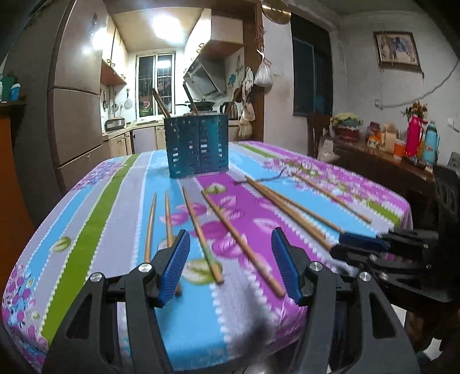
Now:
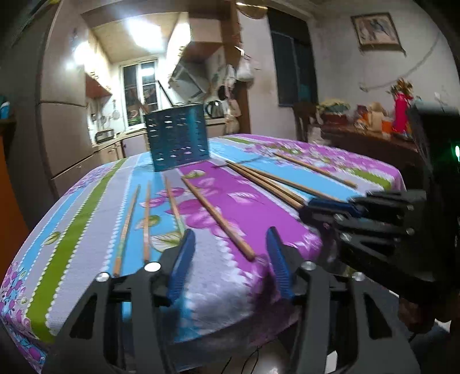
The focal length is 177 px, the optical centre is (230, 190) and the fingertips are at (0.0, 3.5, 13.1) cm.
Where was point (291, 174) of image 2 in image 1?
[311, 201]
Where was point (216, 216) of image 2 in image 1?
[244, 245]
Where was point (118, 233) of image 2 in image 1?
[139, 252]
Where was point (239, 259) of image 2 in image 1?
[269, 296]
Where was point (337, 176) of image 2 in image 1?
[353, 207]
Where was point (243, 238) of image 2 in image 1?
[272, 274]
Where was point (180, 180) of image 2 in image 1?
[201, 195]
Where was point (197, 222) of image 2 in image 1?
[224, 251]
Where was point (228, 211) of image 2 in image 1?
[254, 241]
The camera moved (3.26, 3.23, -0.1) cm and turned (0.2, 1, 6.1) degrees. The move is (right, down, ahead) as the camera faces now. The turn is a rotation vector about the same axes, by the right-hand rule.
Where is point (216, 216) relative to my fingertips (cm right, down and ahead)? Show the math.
Same point in image 1: (244, 245)
Lens distortion: small
Without the rotation = (244, 245) rotated by (-0.2, -1, -6.1) degrees = (247, 244)
Disparity in x = 247 - 216 = 31 px
Pixels from centre = 247 - 230 = 17 px
Depth = (focal length * move right - pixels from centre * move ahead) / disparity = (177 * 3.26 - 17 * (-0.1)) / 31 = (577.02 - (-1.7)) / 31 = 578.72 / 31 = 18.7 cm
Right of the camera = (x - centre x) * depth / focal length = (216 - 230) * 18.7 / 177 = -1.5 cm
Down from the camera = (y - centre y) * depth / focal length = (216 - 190) * 18.7 / 177 = 2.7 cm
Offset = (right, down, depth) - fingertips = (-1.5, 2.7, 18.7) - (0.0, 3.5, 13.1) = (-1.5, -0.8, 5.6) cm
Is that point where the fingertips would close? no
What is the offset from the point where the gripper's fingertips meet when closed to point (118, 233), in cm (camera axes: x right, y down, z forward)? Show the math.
Same point in image 1: (139, 252)
Lens distortion: too large to triangulate
Depth: about 17.2 cm
Right of the camera: about -13.1 cm
Down from the camera: about 5.0 cm
Offset = (right, down, depth) - fingertips = (-13.1, 5.0, 17.2) - (0.0, 3.5, 13.1) = (-13.1, 1.5, 4.1) cm
Is that point where the fingertips would close? no
